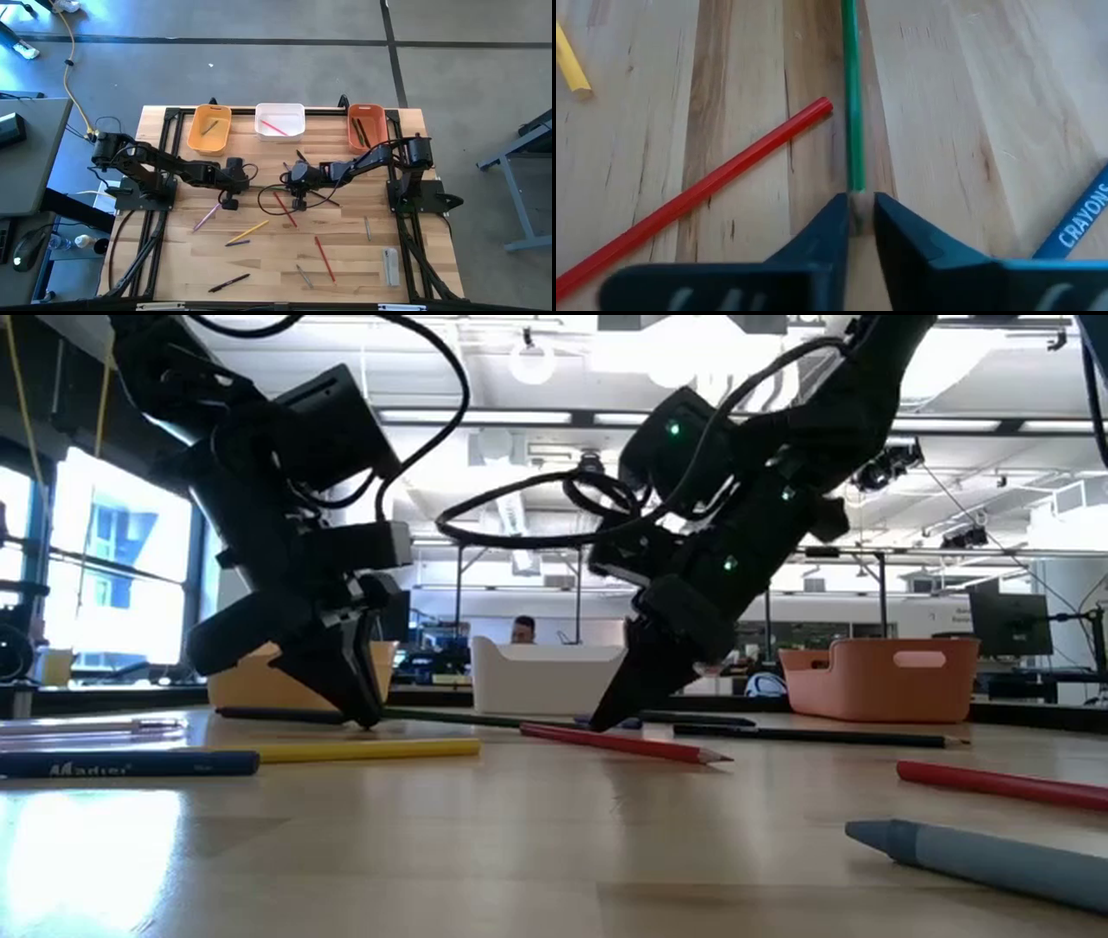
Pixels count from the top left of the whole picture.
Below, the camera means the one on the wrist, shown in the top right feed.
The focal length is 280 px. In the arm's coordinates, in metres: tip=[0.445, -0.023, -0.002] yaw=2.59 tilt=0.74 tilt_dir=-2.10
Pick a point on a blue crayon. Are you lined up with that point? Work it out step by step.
Blue crayon: pixel (1078, 221)
Spot straight below the gripper: (864, 203)
Offset right in the image: about 0.078 m
Offset up in the image: about -0.007 m
Image right, in the arm's axes = (cos(yaw), sin(yaw)) = (cos(2.59), sin(2.59)) = (-0.852, 0.524)
Image up, in the arm's axes = (-sin(yaw), cos(yaw)) = (-0.524, -0.852)
Move = offset right * image right + offset up * image up = 0.078 * (-0.852, 0.524) + (-0.007) * (-0.524, -0.852) = (-0.063, 0.047) m
Target = tip + move = (0.445, -0.023) + (-0.063, 0.047) = (0.382, 0.024) m
Length of the move = sqrt((-0.063)^2 + 0.047^2) = 0.079 m
Lined up (within 0.02 m)? 0.079 >= 0.02, so no
